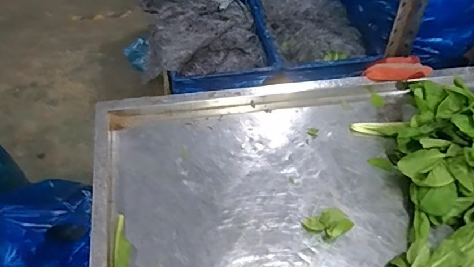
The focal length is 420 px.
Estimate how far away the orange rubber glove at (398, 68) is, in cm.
68.9
